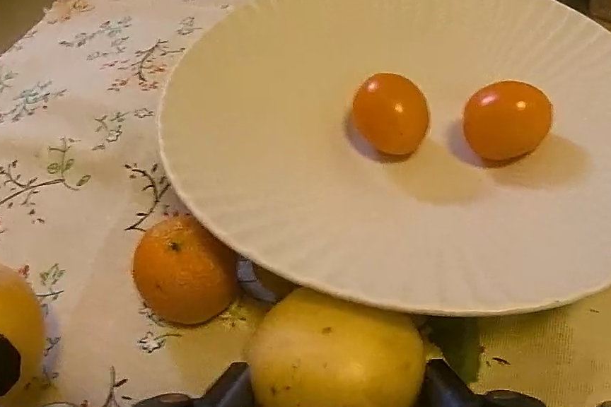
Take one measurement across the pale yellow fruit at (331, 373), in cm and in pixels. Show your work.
True size ~ 4.8 cm
Opposite edges: (246, 351), (417, 396)
Apparent size = sqrt((417 - 246)**2 + (396 - 351)**2) = 177 px
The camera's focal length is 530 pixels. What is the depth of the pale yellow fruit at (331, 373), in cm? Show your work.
Distance from the camera = focal length * true size / apparent size = 530 * 4.8 / 177 = 14.4 cm
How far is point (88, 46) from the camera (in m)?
0.30
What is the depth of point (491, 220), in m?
0.18
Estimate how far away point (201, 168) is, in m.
0.17
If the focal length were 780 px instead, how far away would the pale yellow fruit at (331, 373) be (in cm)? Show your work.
Distance from the camera = focal length * true size / apparent size = 780 * 4.8 / 177 = 21.2 cm
